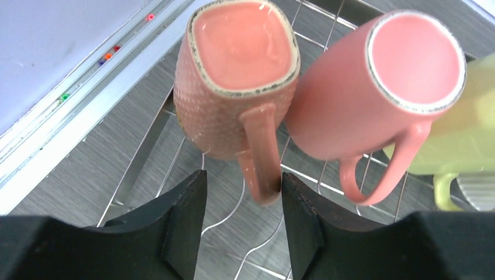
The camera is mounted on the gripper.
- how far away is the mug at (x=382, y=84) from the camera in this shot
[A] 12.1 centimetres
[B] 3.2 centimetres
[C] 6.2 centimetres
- A
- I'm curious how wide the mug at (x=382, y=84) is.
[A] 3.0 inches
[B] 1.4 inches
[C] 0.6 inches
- A
